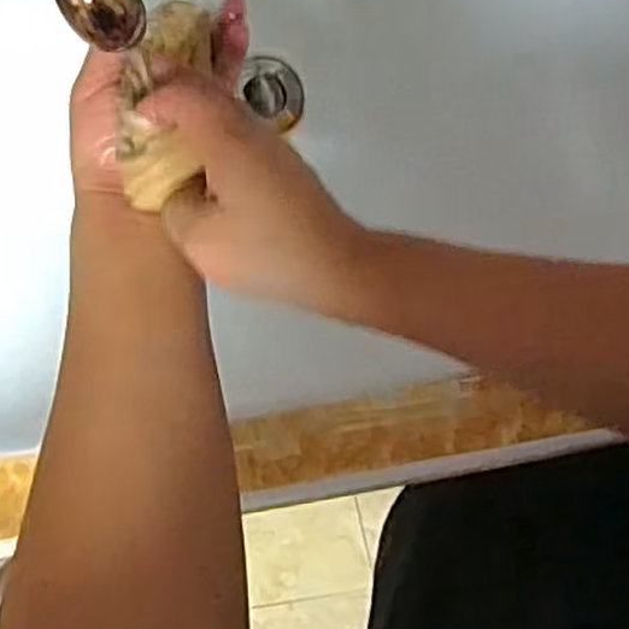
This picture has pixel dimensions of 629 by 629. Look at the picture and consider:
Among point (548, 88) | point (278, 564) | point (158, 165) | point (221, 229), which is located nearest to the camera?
point (221, 229)

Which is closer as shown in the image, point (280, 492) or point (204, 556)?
point (204, 556)

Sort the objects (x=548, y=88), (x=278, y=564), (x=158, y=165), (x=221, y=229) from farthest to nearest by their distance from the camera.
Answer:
1. (x=278, y=564)
2. (x=548, y=88)
3. (x=158, y=165)
4. (x=221, y=229)

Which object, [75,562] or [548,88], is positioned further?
[548,88]

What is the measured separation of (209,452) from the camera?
1.255ft

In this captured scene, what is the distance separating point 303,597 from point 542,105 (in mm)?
1187

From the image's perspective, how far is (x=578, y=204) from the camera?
0.53 m

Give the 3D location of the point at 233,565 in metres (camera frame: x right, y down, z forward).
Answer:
(-0.032, 0.103, 0.368)

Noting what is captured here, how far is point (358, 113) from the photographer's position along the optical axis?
0.61 m

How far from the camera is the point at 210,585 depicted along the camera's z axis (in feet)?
1.18

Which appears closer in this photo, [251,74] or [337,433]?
[337,433]

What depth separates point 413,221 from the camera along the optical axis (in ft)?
2.02

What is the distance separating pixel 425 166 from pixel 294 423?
21.5 cm

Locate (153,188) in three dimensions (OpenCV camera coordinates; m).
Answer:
(-0.075, -0.061, 0.387)

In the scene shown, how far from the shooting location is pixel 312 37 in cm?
60.0

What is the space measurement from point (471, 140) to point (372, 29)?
113 millimetres

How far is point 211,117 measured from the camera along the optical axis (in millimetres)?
364

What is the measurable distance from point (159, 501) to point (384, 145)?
1.122ft

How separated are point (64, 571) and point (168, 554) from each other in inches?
1.54

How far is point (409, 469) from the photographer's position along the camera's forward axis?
0.50 metres

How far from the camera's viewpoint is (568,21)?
486 mm

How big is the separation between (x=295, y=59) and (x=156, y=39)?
0.692ft

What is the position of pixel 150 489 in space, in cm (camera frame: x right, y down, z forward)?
(-6.7, 7.1, 36.7)
